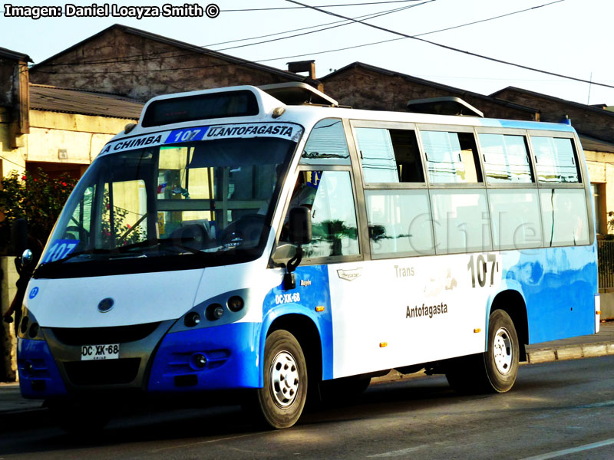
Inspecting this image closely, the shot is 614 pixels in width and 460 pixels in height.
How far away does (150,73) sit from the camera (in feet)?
112

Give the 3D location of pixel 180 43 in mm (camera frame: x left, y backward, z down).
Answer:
(3959, -33406, -5860)

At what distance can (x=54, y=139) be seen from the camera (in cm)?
2109

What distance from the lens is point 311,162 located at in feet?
31.4

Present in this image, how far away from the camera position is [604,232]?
3994 cm

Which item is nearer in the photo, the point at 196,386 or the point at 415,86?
the point at 196,386

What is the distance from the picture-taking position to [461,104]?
12.7 m

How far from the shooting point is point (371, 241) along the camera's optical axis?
10234 millimetres

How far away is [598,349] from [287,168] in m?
11.1

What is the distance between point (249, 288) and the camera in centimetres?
860

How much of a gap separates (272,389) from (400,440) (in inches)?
45.5

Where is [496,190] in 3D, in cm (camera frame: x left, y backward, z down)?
(-219, -1232, -46)

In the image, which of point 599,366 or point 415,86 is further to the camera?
point 415,86

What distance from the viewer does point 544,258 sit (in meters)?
13.0

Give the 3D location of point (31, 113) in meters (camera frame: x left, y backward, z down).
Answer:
(5.33, -20.64, -2.27)

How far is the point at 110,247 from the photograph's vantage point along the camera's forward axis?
30.0 feet

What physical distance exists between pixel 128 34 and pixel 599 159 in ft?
58.1

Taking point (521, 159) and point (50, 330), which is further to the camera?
point (521, 159)

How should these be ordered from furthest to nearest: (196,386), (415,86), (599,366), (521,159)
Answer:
(415,86), (599,366), (521,159), (196,386)

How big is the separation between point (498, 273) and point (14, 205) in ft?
24.0

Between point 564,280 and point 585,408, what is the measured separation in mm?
3274

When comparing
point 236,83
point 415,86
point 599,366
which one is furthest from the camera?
point 415,86

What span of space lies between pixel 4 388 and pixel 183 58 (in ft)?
73.5
